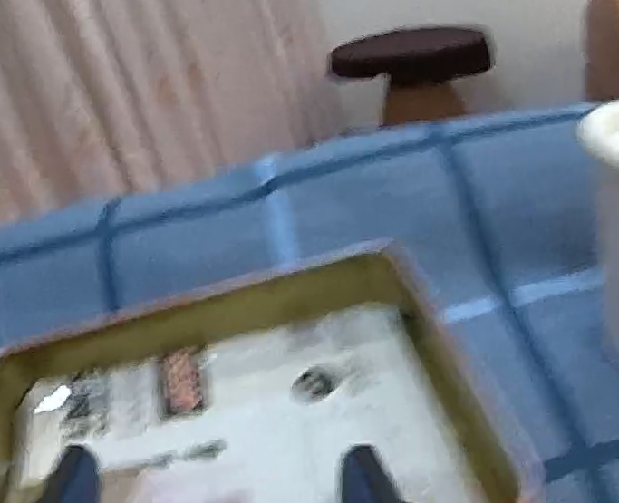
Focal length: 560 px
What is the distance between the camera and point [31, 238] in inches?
13.1
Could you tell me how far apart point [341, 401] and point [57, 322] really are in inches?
7.2
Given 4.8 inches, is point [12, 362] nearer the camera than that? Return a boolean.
False
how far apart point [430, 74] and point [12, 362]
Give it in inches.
73.0
